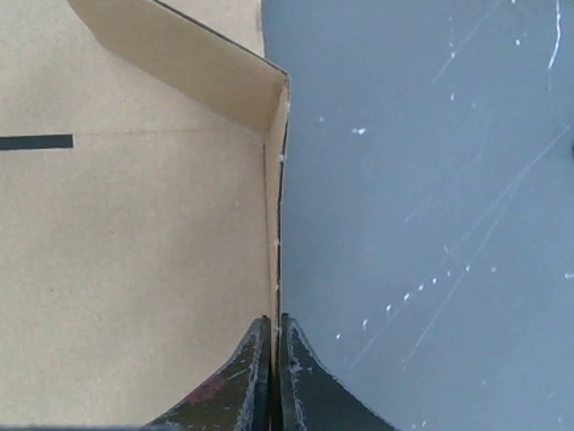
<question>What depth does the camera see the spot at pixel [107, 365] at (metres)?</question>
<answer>0.177 metres</answer>
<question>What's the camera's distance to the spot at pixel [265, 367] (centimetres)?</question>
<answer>10.4 centimetres</answer>
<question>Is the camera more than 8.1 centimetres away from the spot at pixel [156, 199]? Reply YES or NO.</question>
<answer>YES</answer>
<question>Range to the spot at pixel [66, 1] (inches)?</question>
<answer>7.2 inches</answer>
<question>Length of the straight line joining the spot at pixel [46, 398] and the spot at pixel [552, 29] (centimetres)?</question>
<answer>29.6 centimetres</answer>
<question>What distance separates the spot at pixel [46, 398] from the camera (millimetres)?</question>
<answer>171 millimetres</answer>
